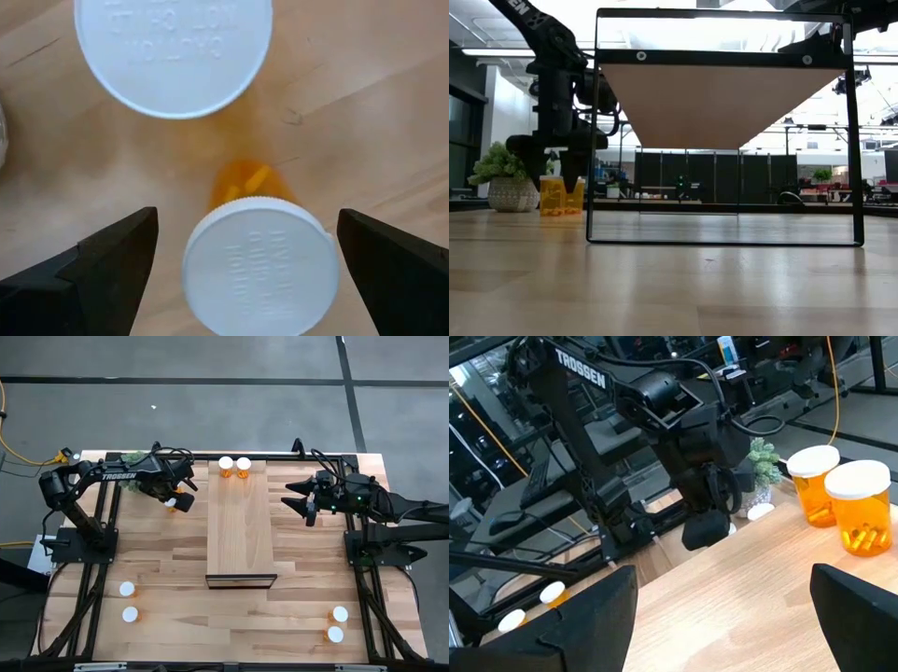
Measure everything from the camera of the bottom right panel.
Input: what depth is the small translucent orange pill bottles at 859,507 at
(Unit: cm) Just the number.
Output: 24.3
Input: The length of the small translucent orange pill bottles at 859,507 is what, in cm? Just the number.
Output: 7.7
